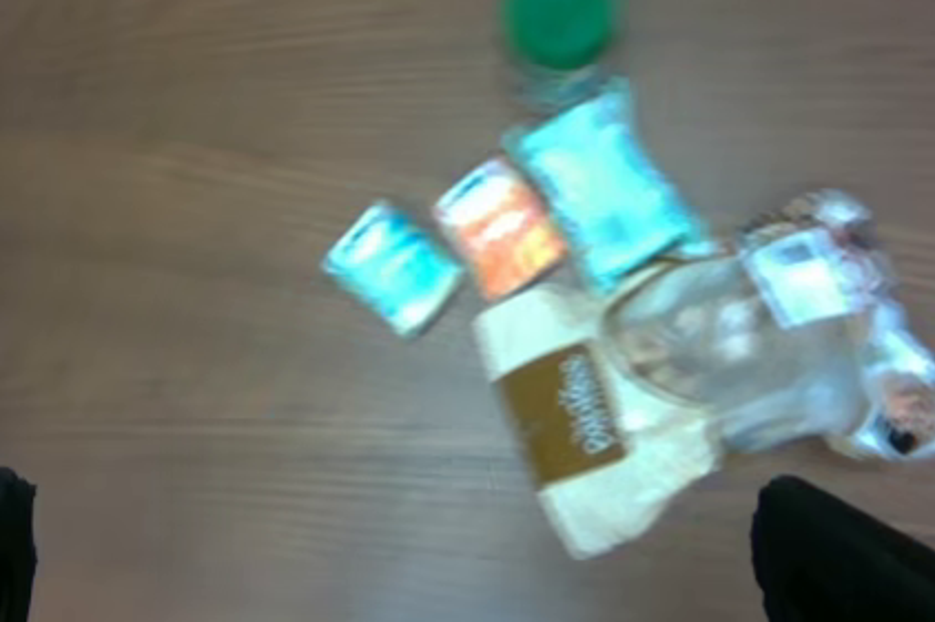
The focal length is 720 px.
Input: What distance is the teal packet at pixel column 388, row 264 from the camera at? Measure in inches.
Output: ~18 inches
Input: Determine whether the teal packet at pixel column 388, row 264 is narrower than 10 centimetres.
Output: yes
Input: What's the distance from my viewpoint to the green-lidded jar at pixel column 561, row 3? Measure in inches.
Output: ~16 inches
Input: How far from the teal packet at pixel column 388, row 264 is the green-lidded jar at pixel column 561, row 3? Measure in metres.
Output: ~0.18 metres
